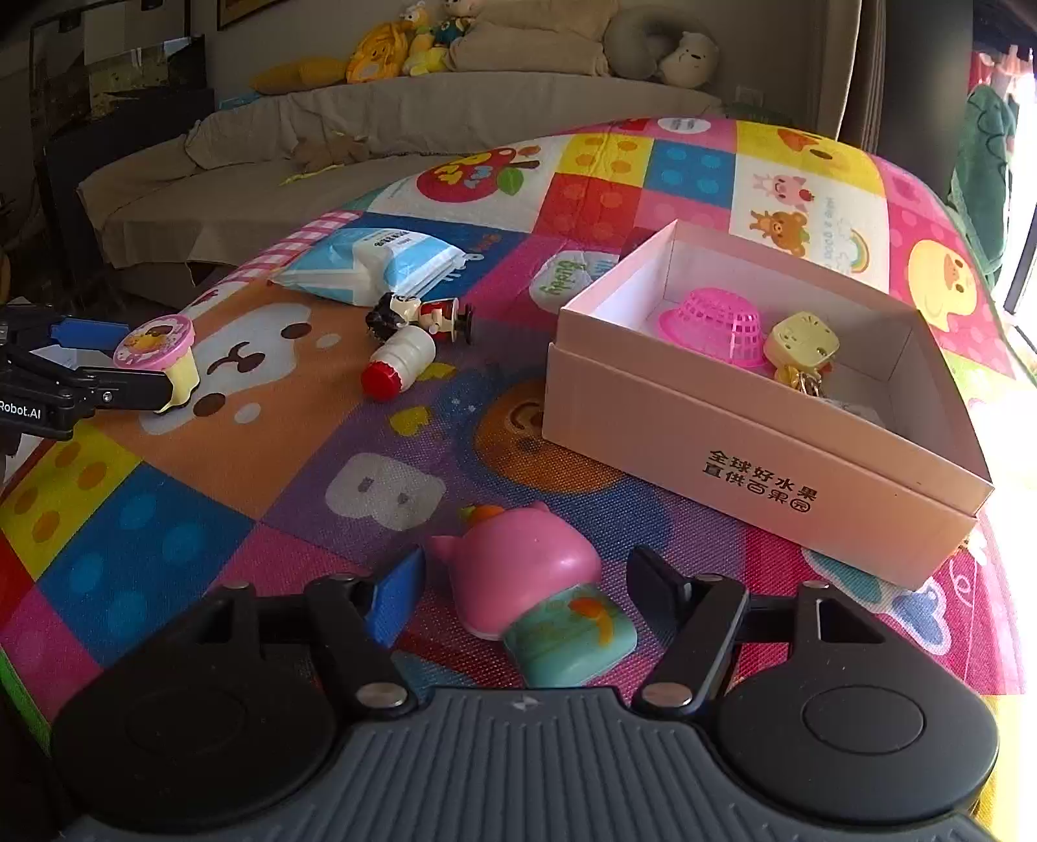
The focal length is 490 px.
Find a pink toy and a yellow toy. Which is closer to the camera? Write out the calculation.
Pink toy: at (520, 556), depth ≈ 12.3 cm
Yellow toy: at (801, 343), depth ≈ 26.8 cm
Depths: 12.3 < 26.8
Answer: pink toy
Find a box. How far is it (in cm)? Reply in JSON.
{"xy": [711, 431], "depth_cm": 17.6}
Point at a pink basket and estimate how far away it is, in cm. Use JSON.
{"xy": [714, 322], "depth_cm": 27.8}
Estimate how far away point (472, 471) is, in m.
0.21
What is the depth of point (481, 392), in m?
0.26
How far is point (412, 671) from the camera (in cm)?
14.1
